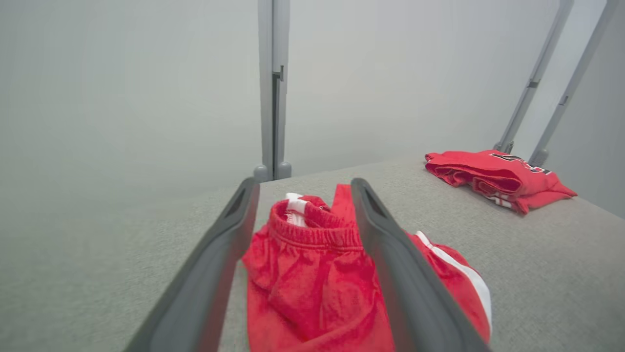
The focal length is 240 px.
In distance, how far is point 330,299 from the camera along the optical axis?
159 mm

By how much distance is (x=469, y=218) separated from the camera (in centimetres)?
31.5

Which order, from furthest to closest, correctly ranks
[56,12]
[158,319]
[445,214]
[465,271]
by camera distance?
[56,12] → [445,214] → [465,271] → [158,319]

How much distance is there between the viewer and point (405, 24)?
0.630 metres

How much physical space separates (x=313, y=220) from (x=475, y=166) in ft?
1.014

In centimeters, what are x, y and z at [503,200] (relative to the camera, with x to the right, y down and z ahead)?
(27.6, 4.5, 34.0)

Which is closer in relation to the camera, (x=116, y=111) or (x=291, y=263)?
(x=291, y=263)

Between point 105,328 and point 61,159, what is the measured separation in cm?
48.5

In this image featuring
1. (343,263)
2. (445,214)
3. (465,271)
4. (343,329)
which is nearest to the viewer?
(343,329)

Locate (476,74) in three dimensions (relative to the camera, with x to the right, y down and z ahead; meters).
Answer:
(0.580, -0.337, 0.829)

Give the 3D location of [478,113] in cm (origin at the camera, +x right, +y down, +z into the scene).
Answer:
(65.5, -22.4, 93.4)

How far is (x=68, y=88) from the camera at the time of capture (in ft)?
1.371

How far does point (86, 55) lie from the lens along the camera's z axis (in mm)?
407

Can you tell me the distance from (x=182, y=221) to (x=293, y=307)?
0.190m

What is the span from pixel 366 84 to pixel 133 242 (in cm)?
63.2

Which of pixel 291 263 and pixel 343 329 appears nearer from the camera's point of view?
pixel 343 329

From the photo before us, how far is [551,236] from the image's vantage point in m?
0.297

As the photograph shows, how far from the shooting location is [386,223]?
3.06 inches

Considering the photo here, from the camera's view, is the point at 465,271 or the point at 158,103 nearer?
the point at 465,271

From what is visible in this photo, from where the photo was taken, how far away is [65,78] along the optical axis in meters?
0.410

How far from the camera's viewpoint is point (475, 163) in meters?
0.412

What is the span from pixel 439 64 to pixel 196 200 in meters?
0.789

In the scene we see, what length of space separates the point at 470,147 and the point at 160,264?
45.86 inches
